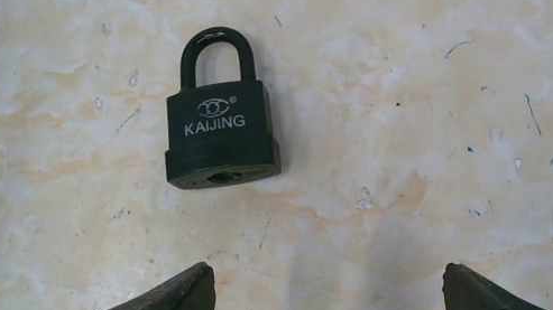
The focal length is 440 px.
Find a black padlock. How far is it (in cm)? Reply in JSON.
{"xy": [222, 142], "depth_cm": 21.7}
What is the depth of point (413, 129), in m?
0.24
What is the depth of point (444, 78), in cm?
24.1
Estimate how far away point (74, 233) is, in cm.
24.5
